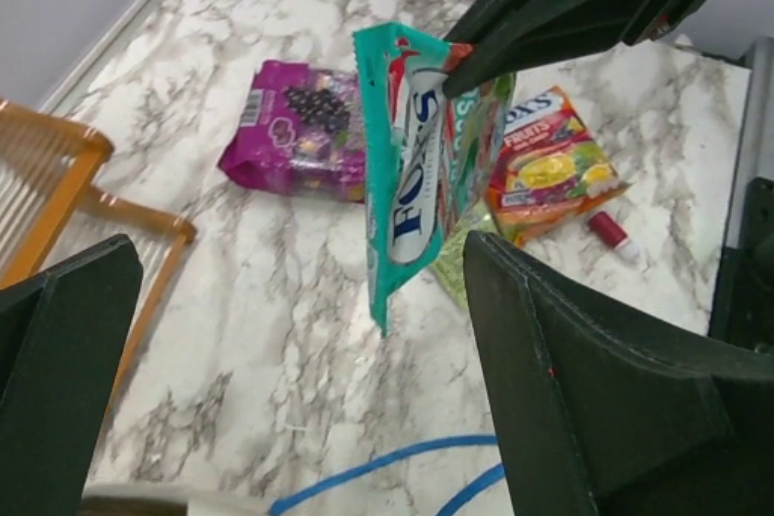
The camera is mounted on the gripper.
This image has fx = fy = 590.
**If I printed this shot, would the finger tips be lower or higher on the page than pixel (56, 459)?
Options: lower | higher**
higher

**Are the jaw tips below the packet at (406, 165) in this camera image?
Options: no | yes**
yes

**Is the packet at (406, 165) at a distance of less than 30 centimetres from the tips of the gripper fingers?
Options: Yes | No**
Yes

